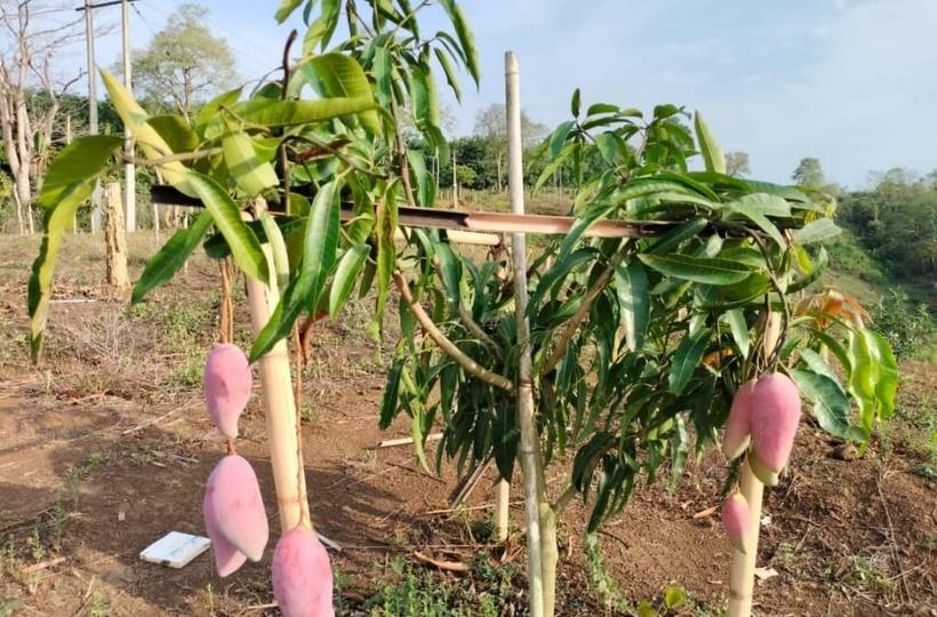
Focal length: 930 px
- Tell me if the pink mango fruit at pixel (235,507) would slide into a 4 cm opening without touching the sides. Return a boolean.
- false
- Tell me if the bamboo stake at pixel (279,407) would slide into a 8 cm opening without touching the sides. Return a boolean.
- true
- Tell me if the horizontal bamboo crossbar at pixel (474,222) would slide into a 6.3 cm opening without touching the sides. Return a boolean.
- true
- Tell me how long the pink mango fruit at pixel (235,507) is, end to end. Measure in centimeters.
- 12.4 cm
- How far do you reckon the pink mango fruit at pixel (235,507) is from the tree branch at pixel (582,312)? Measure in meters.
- 0.757 m
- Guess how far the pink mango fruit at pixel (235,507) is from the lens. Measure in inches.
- 43.2 in
